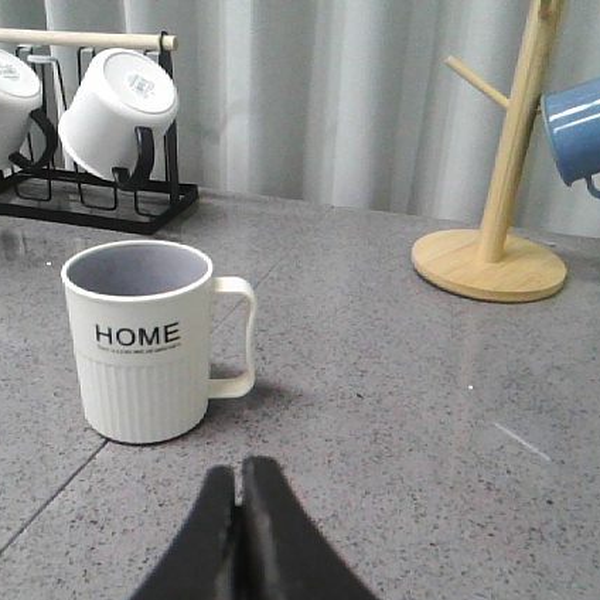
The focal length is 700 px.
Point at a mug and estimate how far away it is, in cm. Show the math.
Position in the image: (139, 385)
Edge pixels: (150, 240), (182, 431)
Span in pixels = sqrt((182 - 150)^2 + (431 - 240)^2) = 194 px
Real span: about 11.3 cm
Depth = focal length * real span / span in pixels = 700 * 11.3 / 194 = 40.8 cm
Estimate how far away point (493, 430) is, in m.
0.41
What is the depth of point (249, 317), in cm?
40.1
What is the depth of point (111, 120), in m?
0.61
